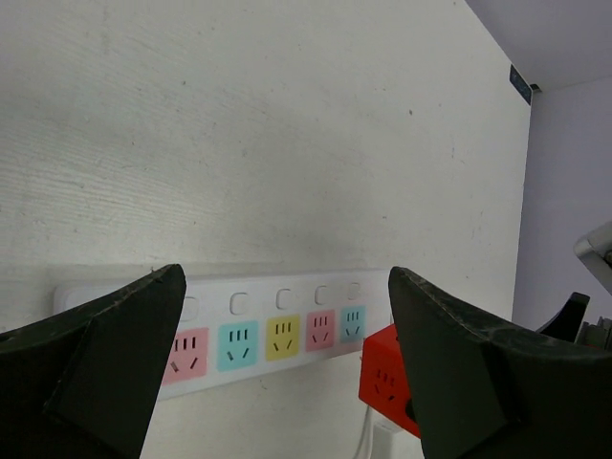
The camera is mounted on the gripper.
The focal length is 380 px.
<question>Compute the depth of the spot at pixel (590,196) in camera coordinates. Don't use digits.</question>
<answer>sixty-eight centimetres</answer>
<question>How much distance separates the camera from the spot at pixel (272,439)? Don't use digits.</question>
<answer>thirty-four centimetres</answer>
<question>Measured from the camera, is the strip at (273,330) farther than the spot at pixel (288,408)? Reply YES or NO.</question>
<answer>NO</answer>
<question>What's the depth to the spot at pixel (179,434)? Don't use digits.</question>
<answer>twenty-eight centimetres</answer>
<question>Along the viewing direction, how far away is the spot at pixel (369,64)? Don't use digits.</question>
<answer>forty-one centimetres</answer>
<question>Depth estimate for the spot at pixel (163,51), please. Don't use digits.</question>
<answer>twenty-seven centimetres</answer>
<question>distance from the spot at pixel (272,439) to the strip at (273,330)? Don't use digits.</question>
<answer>twelve centimetres</answer>
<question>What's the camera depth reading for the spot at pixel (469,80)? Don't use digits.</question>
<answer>fifty-seven centimetres</answer>
